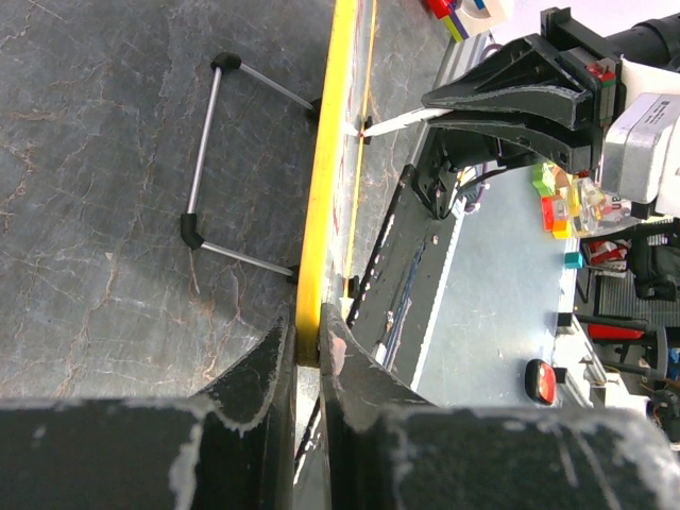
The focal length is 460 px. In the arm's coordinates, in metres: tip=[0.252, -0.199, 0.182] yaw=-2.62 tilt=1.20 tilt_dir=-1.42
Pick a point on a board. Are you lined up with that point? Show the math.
Board: pixel (335, 183)
Going straight down, the gripper lands at: (110, 324)
Gap right in the image ≈ -0.012 m, ignoring height (the point only appears right of the landing spot because of the viewpoint)
Gap up in the image ≈ 0.036 m
Image right, in the arm's axes = (cos(yaw), sin(yaw)) = (cos(-2.62), sin(-2.62)) = (-0.867, -0.498)
Image up, in the arm's axes = (-sin(yaw), cos(yaw)) = (0.498, -0.867)
Move = gap right × image right + gap up × image up = -0.012 × (-0.867, -0.498) + 0.036 × (0.498, -0.867) = (0.028, -0.025) m
Goal = tip + move = (0.252, -0.199) + (0.028, -0.025) = (0.280, -0.224) m
Length of the move = √(0.028² + (-0.025)²) = 0.038 m
Lined up (within 0.02 m)? 0.038 ≥ 0.02, so no
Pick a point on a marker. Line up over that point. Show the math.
Marker: pixel (423, 114)
Going straight down, the gripper lands at: (110, 324)
Gap right in the image ≈ 0.182 m
Gap up in the image ≈ 0.157 m
Image right, in the arm's axes = (cos(yaw), sin(yaw)) = (cos(-2.62), sin(-2.62)) = (-0.867, -0.498)
Image up, in the arm's axes = (-sin(yaw), cos(yaw)) = (0.498, -0.867)
Move = gap right × image right + gap up × image up = 0.182 × (-0.867, -0.498) + 0.157 × (0.498, -0.867) = (-0.080, -0.227) m
Goal = tip + move = (0.252, -0.199) + (-0.080, -0.227) = (0.172, -0.426) m
Length of the move = √((-0.080)² + (-0.227)²) = 0.241 m
Lined up already (within 0.02 m)? 0.241 ≥ 0.02, so no
